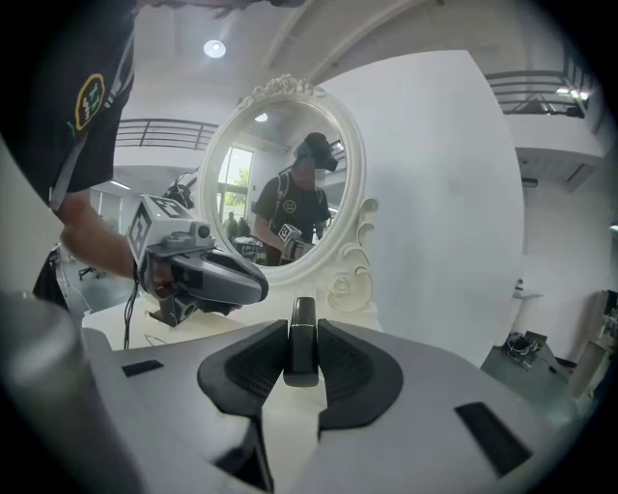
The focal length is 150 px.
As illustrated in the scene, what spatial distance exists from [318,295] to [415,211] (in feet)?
1.524

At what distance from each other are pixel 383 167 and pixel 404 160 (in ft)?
0.297

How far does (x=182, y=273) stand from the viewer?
120 millimetres

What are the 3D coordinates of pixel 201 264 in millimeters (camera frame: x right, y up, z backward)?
(-108, -19, -128)

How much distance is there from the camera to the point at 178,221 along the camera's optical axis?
13.7cm

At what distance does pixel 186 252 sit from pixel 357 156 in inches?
15.84

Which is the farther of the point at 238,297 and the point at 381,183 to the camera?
the point at 381,183

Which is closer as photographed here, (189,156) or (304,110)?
(304,110)

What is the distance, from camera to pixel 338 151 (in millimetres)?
383

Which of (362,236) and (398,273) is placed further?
(398,273)

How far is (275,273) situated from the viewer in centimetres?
39.8

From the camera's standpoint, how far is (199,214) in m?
0.434

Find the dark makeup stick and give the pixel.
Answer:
(303, 311)

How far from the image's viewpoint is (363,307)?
0.356 meters

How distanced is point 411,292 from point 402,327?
0.488 ft

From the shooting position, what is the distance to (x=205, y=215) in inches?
17.10

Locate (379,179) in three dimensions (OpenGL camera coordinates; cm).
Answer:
(30.9, 28.6, -56.3)

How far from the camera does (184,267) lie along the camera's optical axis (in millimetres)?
118
